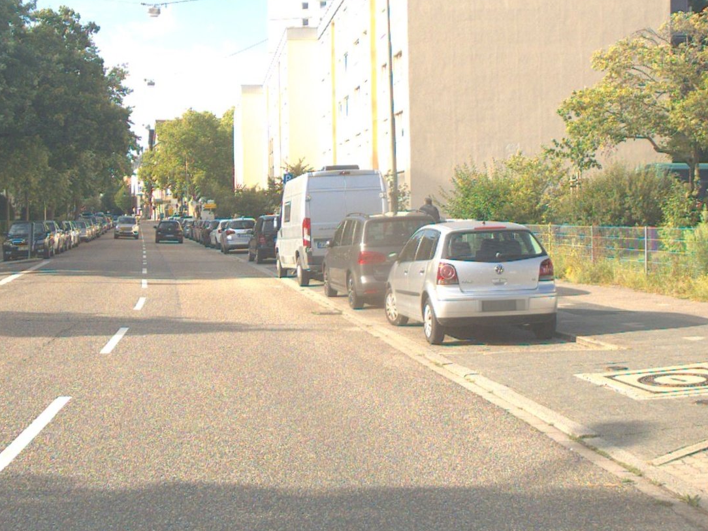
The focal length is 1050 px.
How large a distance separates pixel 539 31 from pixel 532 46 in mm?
703

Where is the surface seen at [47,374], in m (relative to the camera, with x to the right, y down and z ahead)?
(-3.00, 1.02, 10.18)

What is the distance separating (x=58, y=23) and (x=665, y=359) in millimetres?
49396

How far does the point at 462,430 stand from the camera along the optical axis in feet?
26.2

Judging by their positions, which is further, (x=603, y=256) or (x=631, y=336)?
(x=603, y=256)

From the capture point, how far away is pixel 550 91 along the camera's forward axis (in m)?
49.5

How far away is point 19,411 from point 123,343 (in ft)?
15.1

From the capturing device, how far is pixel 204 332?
47.3 ft

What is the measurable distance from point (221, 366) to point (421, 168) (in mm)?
38323

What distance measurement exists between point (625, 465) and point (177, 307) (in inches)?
489

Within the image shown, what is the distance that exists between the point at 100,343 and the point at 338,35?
63483 mm

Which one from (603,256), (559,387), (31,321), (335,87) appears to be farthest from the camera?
(335,87)

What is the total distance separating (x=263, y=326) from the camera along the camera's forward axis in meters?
15.5

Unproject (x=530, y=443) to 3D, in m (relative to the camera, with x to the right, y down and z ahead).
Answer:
(1.23, 1.19, 7.58)

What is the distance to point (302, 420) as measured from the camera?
8312 mm

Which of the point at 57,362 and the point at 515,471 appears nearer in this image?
the point at 515,471

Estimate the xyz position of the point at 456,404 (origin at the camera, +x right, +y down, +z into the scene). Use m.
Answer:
(0.86, 1.11, 9.01)

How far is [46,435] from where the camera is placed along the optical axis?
24.2 feet

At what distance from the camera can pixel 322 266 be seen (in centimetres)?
2372

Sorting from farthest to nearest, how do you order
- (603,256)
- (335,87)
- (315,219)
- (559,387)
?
1. (335,87)
2. (315,219)
3. (603,256)
4. (559,387)

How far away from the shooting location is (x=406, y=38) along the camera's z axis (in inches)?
1920

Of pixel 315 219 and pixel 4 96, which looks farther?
pixel 4 96

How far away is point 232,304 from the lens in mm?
19392
